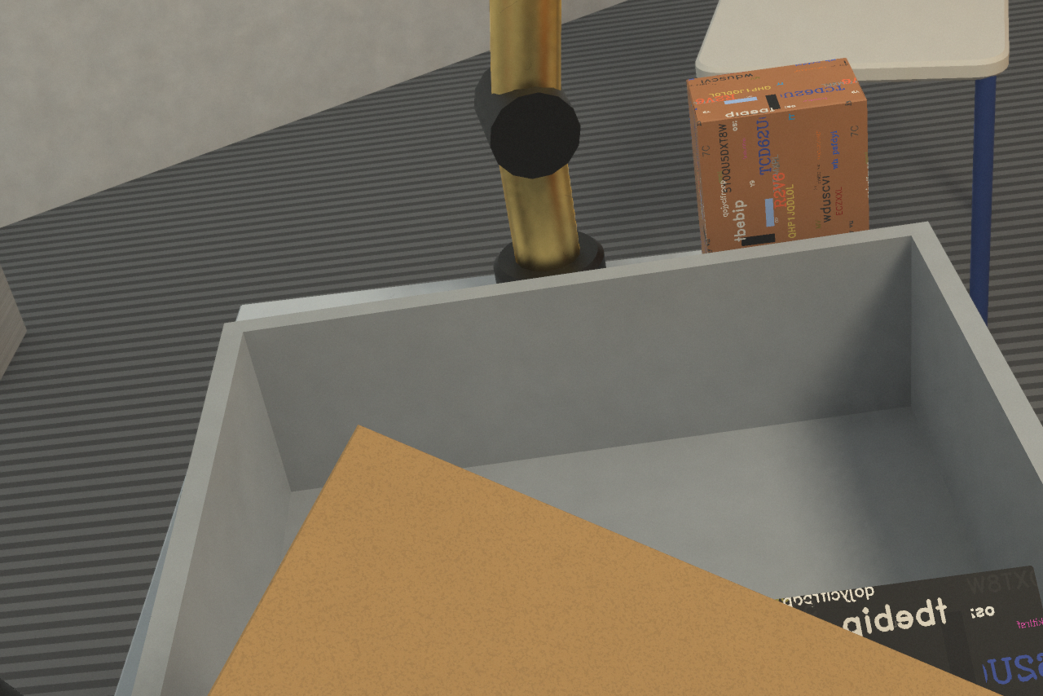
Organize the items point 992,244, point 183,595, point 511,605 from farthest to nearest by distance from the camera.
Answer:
point 992,244 → point 183,595 → point 511,605

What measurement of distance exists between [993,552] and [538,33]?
1.354 feet

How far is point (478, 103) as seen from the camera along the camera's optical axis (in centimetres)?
96.2

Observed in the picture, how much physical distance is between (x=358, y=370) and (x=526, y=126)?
0.200m

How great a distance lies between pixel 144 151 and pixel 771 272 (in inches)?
101.77

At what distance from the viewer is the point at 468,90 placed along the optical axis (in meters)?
3.333

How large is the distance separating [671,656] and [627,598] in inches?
0.92

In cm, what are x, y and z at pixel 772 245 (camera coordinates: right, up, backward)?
(14.0, 5.7, -81.6)

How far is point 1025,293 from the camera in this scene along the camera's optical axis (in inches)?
92.07

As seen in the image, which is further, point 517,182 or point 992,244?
point 992,244

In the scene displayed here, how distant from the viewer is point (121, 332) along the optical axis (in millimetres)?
2658

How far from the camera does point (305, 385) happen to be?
844mm

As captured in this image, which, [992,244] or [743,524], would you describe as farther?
[992,244]

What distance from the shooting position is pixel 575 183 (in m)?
2.877

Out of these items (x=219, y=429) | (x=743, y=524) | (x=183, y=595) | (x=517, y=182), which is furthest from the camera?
(x=517, y=182)

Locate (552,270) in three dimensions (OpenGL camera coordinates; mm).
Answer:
(21, 52, -995)

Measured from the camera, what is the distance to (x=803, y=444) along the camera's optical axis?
0.853 m

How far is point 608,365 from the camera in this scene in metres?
0.844

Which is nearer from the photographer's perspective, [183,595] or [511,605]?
[511,605]

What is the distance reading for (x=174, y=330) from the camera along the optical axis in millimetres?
2634

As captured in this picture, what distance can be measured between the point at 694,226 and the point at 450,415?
186.5cm

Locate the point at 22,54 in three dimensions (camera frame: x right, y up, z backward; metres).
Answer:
(-1.011, 0.595, -2.964)

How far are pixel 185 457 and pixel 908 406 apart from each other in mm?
1630
